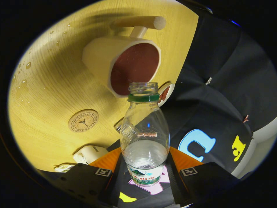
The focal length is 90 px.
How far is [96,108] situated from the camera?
25.0 centimetres

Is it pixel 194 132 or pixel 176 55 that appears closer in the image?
pixel 176 55

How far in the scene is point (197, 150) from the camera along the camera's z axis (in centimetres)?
51.4

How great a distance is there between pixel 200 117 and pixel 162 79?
526mm

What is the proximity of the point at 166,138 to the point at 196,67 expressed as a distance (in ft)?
3.260

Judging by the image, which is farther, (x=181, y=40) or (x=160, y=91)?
(x=160, y=91)

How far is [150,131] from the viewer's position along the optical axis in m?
0.088

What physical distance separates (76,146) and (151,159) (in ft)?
1.031

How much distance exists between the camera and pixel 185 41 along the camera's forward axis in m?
0.321

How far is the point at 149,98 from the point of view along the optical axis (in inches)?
3.45

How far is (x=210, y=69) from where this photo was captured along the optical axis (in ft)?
2.193

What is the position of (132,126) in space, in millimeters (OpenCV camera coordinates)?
(-6, 26, 92)

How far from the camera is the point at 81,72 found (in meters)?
0.148

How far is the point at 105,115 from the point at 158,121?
250mm

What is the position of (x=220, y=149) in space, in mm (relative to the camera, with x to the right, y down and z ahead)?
(692, 440, 480)

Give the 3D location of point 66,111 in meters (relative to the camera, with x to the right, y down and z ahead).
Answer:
(-0.166, 0.018, 0.171)

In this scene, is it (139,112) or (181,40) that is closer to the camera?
(139,112)

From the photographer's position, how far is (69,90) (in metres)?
0.150

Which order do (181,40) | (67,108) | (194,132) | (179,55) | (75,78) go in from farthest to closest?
1. (194,132)
2. (179,55)
3. (181,40)
4. (67,108)
5. (75,78)

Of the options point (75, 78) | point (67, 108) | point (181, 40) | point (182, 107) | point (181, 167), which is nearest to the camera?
point (181, 167)

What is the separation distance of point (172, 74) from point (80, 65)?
489 mm

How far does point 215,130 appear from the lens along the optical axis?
1.910 ft

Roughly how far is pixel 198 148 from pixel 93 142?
68.5cm
